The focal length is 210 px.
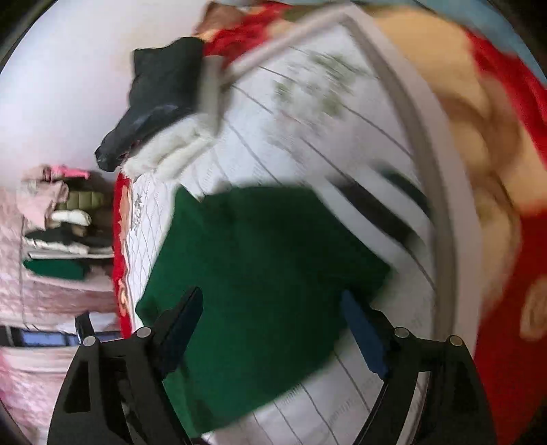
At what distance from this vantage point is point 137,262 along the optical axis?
1.990 feet

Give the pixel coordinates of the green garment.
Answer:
[256,257]

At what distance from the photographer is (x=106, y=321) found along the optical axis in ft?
3.83

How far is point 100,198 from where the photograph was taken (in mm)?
1270

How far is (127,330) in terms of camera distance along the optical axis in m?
0.70

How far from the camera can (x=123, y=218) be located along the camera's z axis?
77.9cm

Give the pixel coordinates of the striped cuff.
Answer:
(376, 212)

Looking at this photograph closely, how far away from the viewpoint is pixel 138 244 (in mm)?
608

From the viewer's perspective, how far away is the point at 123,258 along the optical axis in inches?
28.87
